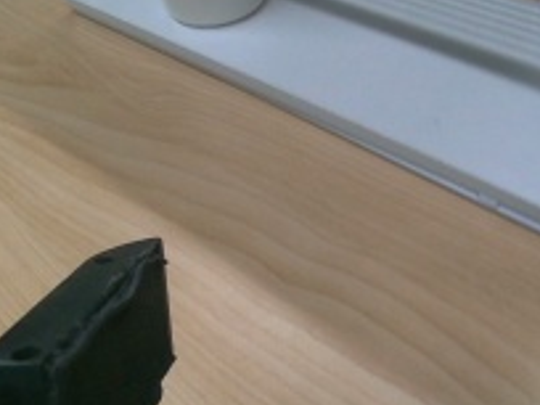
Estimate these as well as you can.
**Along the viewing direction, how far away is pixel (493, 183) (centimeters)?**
Estimated at 24.4 centimeters.

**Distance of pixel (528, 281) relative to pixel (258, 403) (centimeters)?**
I get 12.0 centimeters.

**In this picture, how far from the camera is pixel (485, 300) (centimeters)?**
Depth: 22.5 centimeters.

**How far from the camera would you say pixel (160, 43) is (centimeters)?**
Its depth is about 37.0 centimeters.

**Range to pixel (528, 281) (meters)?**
Maybe 0.227 meters.

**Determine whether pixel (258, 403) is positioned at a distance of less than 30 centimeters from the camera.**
Yes.

